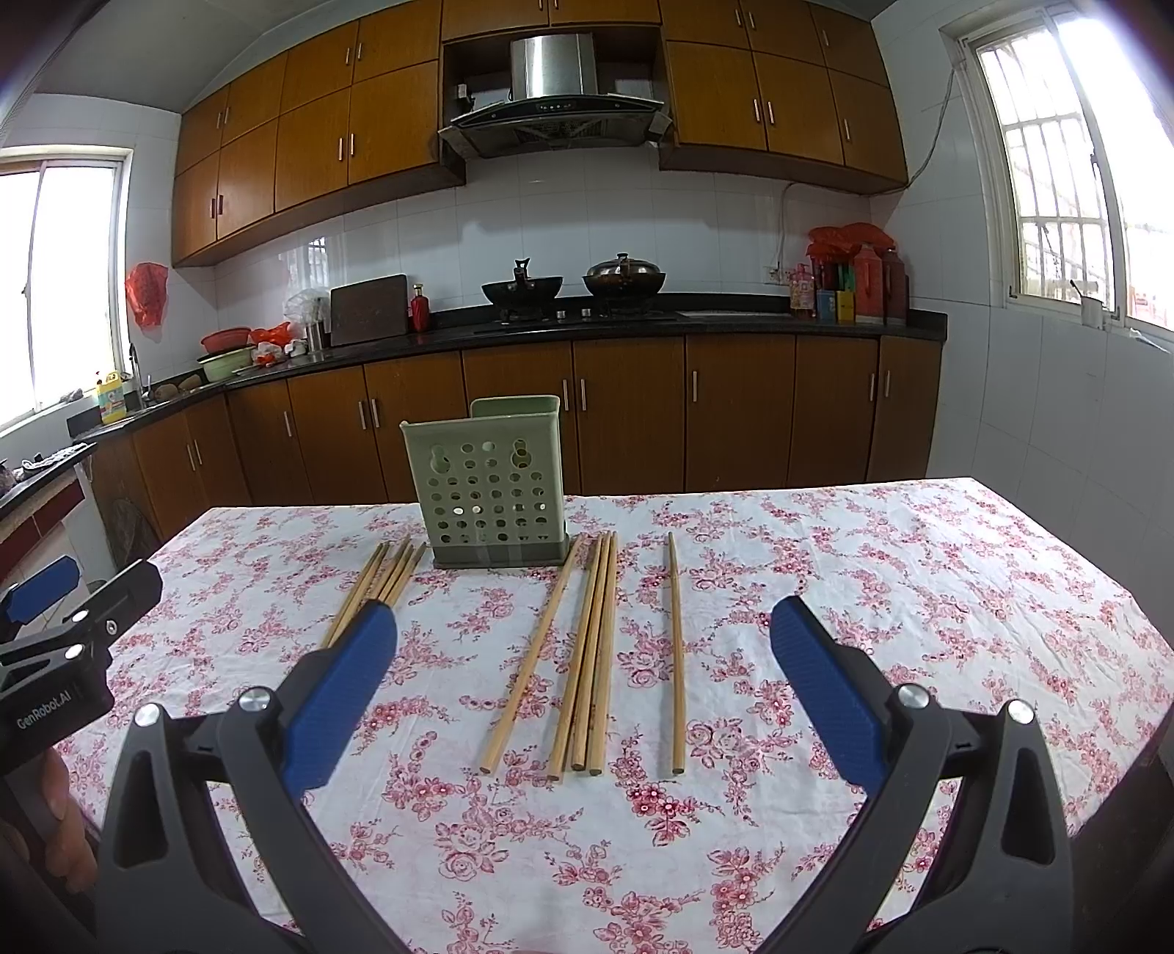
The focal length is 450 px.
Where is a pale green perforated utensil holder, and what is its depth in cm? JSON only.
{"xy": [486, 472], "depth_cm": 36.4}
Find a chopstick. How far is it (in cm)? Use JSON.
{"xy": [503, 730], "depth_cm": 23.1}
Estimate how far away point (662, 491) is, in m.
1.625
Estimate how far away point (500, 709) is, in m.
0.249
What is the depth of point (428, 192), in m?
1.676
